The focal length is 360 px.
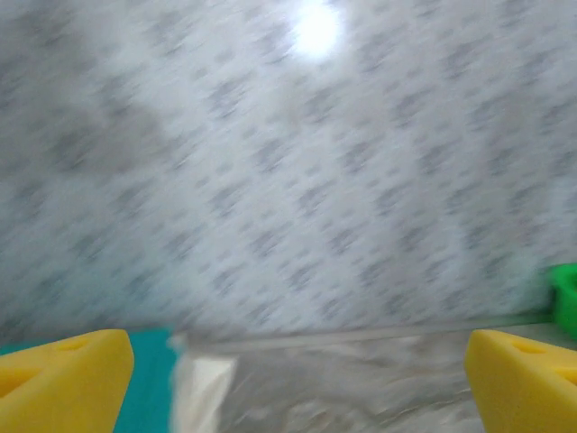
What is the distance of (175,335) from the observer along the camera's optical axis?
52.8 centimetres

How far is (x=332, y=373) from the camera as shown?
20.10 inches

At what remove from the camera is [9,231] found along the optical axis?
0.425 metres

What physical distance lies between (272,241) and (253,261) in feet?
0.136

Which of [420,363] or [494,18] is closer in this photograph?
[494,18]

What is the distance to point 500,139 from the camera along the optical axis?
0.503 m

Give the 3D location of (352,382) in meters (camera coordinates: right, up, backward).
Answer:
(0.086, -0.235, -0.501)

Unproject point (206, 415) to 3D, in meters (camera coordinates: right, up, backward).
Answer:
(-0.104, -0.240, -0.424)

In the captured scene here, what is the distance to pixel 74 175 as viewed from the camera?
0.412m

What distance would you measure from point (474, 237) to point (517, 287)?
0.175 metres

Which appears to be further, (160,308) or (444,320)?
(444,320)

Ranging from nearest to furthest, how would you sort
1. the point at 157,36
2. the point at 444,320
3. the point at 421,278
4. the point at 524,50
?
the point at 157,36
the point at 524,50
the point at 421,278
the point at 444,320

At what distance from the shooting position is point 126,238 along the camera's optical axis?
0.459 m

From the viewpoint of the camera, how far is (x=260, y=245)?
50.4 cm

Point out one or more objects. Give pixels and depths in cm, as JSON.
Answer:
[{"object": "teal t-shirt", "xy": [151, 388], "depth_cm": 41.8}, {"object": "folded white t-shirt", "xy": [203, 392], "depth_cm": 44.7}]

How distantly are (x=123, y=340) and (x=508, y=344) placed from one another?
0.308ft

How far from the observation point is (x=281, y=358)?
1.726 ft

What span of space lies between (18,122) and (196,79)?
0.195 meters
